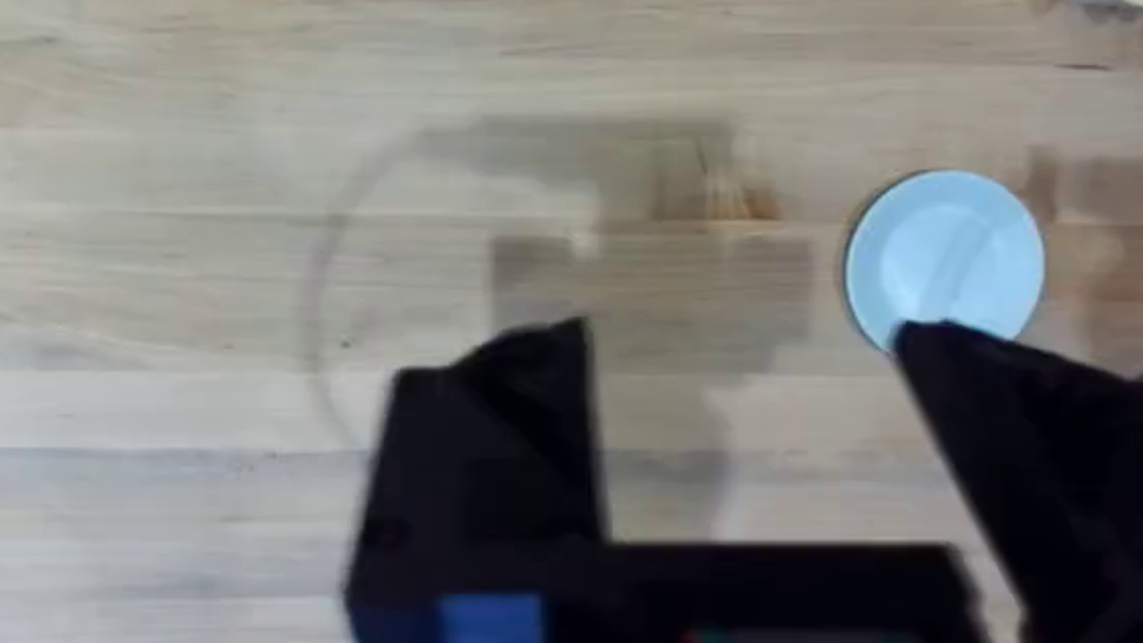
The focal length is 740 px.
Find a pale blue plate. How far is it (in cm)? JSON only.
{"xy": [943, 258], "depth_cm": 43.2}
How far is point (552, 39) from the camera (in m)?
0.42
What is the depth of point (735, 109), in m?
0.43
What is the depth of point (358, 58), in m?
0.42
